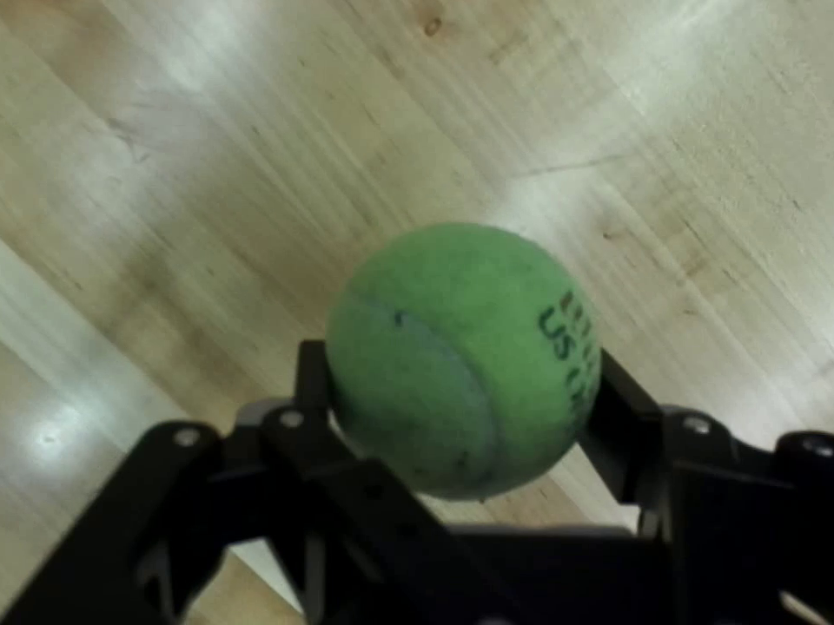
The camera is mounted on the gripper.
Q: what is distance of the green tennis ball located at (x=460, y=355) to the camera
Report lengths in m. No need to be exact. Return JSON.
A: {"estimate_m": 0.12}
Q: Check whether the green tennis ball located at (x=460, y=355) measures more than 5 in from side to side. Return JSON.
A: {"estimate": false}
